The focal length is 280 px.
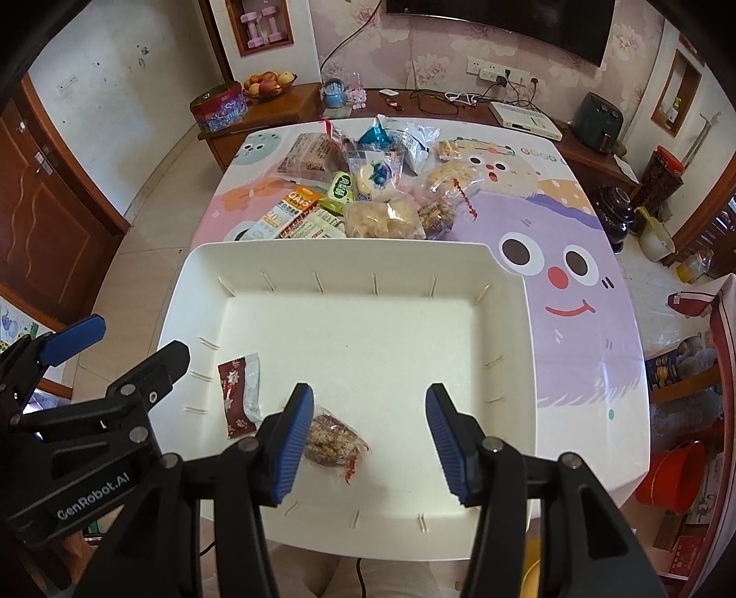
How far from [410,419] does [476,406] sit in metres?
0.066

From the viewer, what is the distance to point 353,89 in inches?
39.93

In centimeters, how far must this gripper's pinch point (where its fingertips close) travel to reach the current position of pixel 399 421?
13.9

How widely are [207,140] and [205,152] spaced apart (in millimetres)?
1013

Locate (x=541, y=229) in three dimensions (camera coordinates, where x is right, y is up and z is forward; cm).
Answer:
(24.4, 12.4, 33.2)

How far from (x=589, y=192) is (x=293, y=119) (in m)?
1.479

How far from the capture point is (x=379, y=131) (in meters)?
0.331

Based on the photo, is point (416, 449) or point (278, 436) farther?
point (416, 449)

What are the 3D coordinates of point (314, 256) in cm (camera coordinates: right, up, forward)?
(-5.1, 5.6, 25.3)

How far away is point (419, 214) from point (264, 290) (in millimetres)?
204

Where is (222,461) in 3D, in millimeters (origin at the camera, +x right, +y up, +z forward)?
(-43, -43, 67)

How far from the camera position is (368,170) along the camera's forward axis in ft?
1.088

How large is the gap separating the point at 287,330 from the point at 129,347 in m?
1.353

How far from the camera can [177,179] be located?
60.27 inches

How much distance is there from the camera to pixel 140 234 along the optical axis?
1340 mm

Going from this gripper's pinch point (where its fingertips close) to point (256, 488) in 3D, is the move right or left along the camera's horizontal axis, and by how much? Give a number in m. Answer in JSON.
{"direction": "left", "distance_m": 0.032}

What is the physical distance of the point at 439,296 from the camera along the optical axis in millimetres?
295

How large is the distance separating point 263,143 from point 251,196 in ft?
0.563

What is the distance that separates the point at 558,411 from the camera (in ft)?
0.785

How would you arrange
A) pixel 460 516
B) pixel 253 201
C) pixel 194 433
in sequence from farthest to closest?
1. pixel 253 201
2. pixel 194 433
3. pixel 460 516

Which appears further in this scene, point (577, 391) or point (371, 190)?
point (371, 190)

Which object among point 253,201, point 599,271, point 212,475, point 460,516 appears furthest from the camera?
point 253,201

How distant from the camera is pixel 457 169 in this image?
34.1 centimetres

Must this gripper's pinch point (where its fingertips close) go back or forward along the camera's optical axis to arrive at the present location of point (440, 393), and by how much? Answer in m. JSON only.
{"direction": "back", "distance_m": 0.021}

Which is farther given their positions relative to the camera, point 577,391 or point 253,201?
point 253,201

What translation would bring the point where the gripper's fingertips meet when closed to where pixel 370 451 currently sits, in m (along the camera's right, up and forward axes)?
(0.000, -0.088, 0.112)

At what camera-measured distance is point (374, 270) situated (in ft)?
0.880
